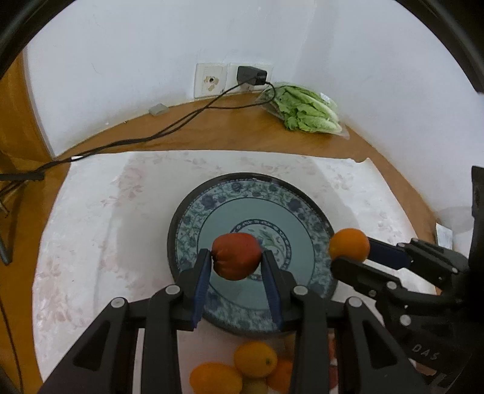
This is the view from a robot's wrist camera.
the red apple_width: 31 millimeters
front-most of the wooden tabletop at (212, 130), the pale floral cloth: The pale floral cloth
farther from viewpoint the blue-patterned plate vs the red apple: The blue-patterned plate
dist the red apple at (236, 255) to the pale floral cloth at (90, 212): 178 millimeters
